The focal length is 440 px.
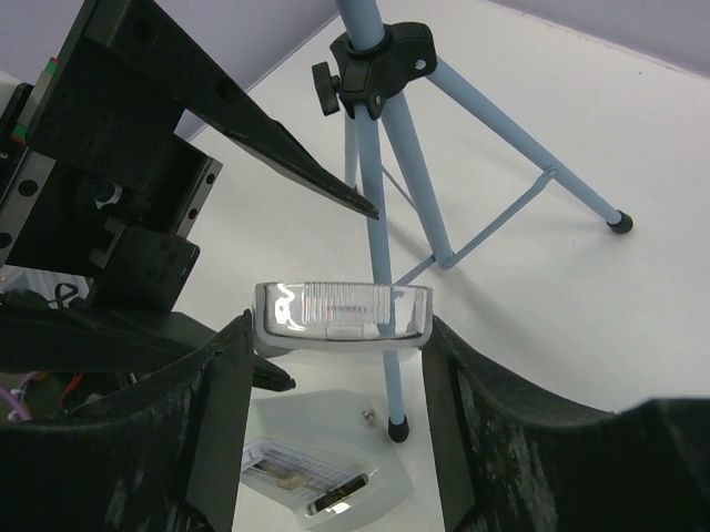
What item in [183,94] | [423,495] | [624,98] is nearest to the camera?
[183,94]

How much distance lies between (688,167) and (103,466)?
1.801 feet

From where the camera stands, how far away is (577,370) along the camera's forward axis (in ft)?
1.28

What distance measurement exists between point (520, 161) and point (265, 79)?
1.550ft

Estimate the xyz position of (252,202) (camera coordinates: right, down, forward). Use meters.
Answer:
(-0.153, -0.096, 0.631)

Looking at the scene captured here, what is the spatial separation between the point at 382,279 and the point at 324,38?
60.3 cm

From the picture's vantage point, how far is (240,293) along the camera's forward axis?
1.848 ft

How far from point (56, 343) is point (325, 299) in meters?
0.11

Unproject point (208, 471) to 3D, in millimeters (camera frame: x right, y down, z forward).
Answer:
(-32, 44, 93)

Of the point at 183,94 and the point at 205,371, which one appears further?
the point at 183,94

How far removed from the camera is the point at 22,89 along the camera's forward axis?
0.457 feet

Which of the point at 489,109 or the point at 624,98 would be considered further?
the point at 624,98

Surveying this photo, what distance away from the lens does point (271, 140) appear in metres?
0.17

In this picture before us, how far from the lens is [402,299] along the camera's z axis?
0.10 m

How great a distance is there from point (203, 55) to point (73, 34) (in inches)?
1.54

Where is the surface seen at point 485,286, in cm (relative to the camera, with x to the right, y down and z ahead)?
(13.3, 1.9, 45.6)

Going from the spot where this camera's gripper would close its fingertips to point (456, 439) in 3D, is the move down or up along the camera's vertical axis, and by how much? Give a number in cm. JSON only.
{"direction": "down", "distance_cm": 1.8}

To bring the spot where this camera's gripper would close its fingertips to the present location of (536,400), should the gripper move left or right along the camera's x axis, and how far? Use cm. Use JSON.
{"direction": "right", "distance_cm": 3.8}

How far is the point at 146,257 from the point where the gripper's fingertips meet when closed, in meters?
0.10

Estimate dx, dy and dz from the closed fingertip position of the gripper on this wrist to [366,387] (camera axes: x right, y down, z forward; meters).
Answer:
(0.015, 0.103, 0.301)

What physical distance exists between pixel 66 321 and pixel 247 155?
56.6 cm

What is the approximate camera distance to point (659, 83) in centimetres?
49.4

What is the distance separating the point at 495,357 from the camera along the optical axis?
421 mm

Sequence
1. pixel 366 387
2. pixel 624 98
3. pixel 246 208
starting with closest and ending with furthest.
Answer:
pixel 366 387 < pixel 624 98 < pixel 246 208

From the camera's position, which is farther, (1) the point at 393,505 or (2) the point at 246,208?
(2) the point at 246,208

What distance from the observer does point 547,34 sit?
0.59m

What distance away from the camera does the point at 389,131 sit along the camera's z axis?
0.28 meters
